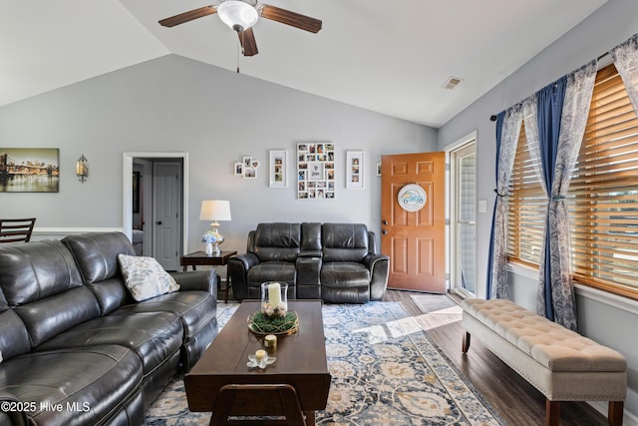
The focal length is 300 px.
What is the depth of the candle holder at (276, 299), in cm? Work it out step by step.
Endpoints: (274, 281), (274, 317)
True size ≈ 22.9 cm
Size in pixels = 317 − 281 = 36 px
Depth = focal length × true size ÷ size in pixels = 300 × 22.9 ÷ 36 = 190.8 cm
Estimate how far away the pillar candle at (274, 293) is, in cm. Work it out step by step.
Endpoints: (274, 282), (275, 307)
True size ≈ 16.3 cm
Size in pixels = √((275 − 274)² + (307 − 282)²) = 25 px
Depth = focal length × true size ÷ size in pixels = 300 × 16.3 ÷ 25 = 195.6 cm
